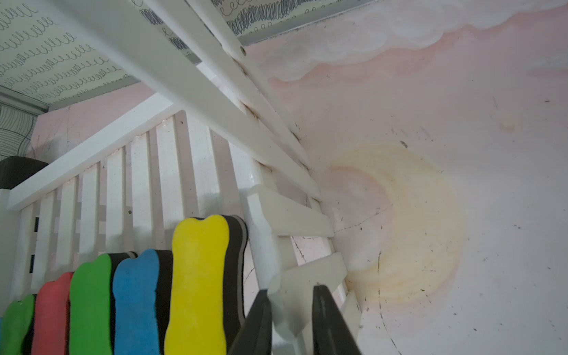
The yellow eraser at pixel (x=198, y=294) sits twelve centimetres from the camera.
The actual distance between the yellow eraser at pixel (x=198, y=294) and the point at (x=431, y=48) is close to thirty-two centimetres.
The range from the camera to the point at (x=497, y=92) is twenty-two centimetres.
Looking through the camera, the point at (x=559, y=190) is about nineteen centimetres away.
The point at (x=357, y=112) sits twenty-seven centimetres from the camera.
